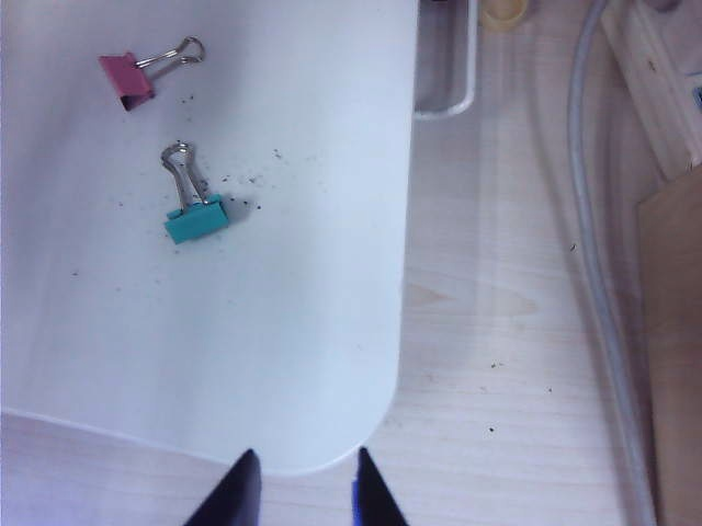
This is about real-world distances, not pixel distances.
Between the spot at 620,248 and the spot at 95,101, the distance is 30 cm.
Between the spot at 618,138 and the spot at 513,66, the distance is 8 cm.
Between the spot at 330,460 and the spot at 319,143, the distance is 15 cm.
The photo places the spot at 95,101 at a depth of 25 cm.
